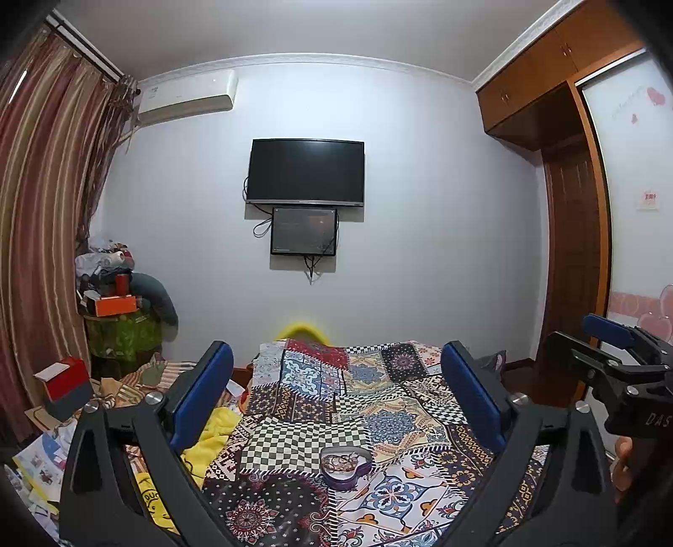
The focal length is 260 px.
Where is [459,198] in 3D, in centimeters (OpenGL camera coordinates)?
(90.0, 53.4, -169.8)

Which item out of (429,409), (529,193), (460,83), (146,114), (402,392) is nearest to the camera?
(429,409)

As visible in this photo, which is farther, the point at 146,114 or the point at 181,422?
the point at 146,114

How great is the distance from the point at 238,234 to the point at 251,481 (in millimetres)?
1460

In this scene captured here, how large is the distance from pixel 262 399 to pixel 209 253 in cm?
120.2

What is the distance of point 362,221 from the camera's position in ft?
5.388

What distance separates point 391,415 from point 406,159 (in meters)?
1.610

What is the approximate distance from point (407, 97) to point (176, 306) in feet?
7.526

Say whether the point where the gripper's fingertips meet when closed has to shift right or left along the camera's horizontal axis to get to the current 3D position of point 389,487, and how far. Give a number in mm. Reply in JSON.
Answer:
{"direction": "right", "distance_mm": 84}

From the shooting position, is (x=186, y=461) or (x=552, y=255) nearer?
(x=186, y=461)

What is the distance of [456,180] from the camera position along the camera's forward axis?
1.687 metres

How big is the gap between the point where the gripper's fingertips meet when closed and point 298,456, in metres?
0.445

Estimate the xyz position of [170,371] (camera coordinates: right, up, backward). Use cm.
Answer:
(-76.2, -45.8, -93.5)

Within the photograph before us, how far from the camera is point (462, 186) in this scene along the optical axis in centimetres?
169.4

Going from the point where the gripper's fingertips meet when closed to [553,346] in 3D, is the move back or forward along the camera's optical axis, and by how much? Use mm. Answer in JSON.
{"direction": "back", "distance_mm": 32}

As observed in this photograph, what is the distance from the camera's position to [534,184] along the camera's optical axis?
177.5 cm

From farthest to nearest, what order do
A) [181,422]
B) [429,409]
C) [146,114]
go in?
[146,114], [429,409], [181,422]

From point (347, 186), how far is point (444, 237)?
2.529 feet

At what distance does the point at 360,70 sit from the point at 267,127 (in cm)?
87.3

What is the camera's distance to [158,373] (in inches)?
35.85

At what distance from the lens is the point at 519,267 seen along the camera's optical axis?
1794mm

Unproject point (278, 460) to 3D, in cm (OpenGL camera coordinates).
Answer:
(-11.7, -37.5, -40.1)

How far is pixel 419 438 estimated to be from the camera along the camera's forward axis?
43.0 cm

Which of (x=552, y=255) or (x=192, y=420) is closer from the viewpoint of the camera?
(x=192, y=420)

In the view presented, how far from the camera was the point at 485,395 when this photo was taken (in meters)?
0.078

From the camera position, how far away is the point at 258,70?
148.1cm

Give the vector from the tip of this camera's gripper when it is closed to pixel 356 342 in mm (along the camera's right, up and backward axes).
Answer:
(128, -446, -1566)
